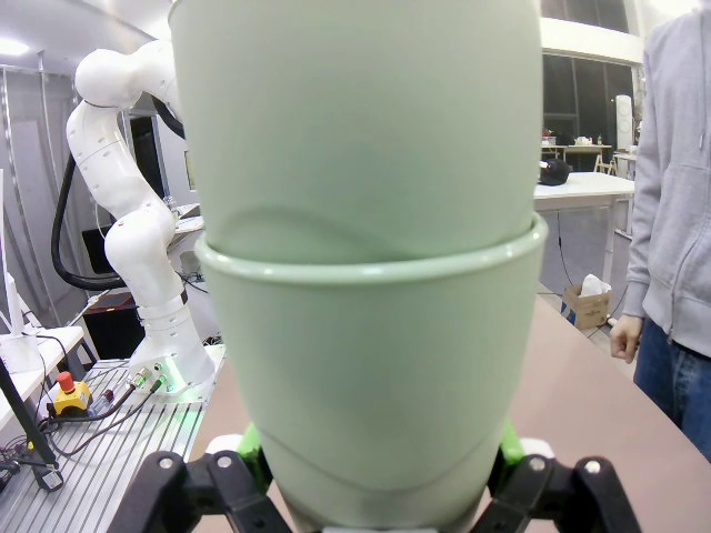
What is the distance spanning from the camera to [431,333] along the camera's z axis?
61mm

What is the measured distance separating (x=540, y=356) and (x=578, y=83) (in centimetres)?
662.1

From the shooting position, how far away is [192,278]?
8.202 ft

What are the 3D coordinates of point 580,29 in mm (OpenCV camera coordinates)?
(3644, -4043, 4821)

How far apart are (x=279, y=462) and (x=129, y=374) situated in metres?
0.879

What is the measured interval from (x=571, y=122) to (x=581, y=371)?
254.55 inches

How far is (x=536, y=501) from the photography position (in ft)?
0.255

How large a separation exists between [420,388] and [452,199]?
0.105ft

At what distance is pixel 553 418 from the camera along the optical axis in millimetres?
427

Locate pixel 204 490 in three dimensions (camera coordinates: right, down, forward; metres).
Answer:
(-0.038, 0.054, 0.086)

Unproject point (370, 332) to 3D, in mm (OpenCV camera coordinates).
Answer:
(2, 8, 60)

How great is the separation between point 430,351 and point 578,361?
568 millimetres

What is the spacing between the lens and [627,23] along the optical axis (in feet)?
15.010

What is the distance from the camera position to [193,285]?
7.938 ft

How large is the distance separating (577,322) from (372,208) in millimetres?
2561

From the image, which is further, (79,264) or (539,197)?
(79,264)

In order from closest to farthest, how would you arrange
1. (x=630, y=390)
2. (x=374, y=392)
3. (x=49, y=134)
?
(x=374, y=392) < (x=630, y=390) < (x=49, y=134)

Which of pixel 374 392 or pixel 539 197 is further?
pixel 539 197

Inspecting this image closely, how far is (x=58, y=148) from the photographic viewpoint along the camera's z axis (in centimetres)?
338.1

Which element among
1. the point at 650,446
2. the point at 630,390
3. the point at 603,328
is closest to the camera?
the point at 650,446

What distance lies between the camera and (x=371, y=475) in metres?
0.077

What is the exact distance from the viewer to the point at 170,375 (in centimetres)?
79.0
